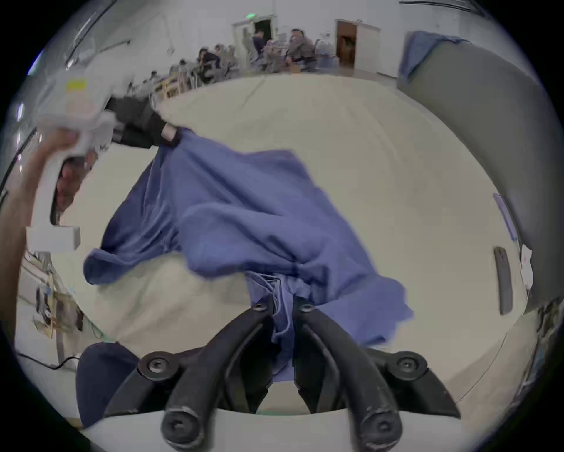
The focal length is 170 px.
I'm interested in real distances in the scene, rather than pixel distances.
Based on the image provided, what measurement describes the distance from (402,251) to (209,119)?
25.24 inches

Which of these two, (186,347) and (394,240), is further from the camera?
(394,240)

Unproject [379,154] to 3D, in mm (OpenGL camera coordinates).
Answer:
(208, 153, -295)

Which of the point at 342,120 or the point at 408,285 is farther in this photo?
the point at 342,120

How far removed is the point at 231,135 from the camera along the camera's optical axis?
0.375 meters

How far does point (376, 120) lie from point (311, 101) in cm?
22.3

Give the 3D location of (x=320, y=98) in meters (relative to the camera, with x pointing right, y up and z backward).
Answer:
(0.140, 0.457, -0.473)

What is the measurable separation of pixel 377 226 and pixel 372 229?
1.0 cm

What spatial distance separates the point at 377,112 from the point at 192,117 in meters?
0.679

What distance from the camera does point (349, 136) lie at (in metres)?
0.331

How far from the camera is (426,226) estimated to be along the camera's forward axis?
20.7 cm

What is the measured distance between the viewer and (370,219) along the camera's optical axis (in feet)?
0.736

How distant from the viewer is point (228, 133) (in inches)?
15.11

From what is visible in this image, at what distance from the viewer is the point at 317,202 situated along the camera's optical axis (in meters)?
0.243

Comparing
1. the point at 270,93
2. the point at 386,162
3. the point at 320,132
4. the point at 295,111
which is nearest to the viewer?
the point at 386,162

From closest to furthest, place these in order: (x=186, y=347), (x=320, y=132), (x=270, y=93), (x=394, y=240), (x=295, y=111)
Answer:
(x=186, y=347) → (x=394, y=240) → (x=320, y=132) → (x=295, y=111) → (x=270, y=93)

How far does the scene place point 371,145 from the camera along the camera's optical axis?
0.310 m

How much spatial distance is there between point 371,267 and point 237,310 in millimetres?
178

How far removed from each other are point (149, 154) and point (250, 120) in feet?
1.209

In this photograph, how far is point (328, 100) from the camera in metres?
0.460

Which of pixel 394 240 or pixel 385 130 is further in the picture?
pixel 385 130

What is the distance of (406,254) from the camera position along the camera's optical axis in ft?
0.632

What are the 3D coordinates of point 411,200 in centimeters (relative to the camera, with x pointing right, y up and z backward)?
(22.6, 4.5, -23.2)
